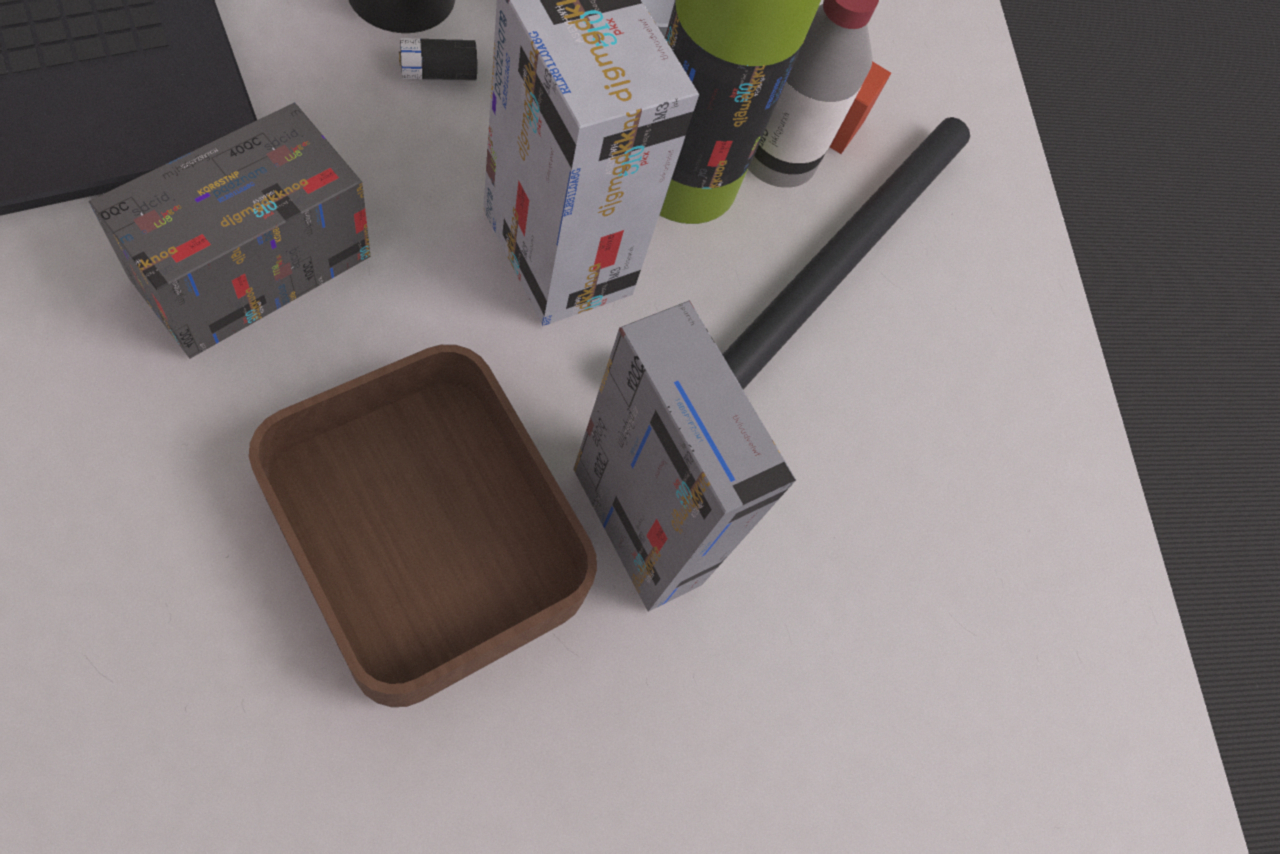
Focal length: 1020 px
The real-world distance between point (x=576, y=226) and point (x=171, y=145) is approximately 28 centimeters.
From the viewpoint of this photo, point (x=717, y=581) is 60 centimeters away.
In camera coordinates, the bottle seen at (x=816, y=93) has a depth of 63 centimeters.
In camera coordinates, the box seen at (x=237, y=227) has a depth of 54 centimeters.
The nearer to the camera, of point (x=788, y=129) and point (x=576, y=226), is point (x=576, y=226).
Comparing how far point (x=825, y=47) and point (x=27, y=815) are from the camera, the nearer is point (x=27, y=815).
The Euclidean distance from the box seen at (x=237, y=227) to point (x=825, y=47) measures 35 centimeters.
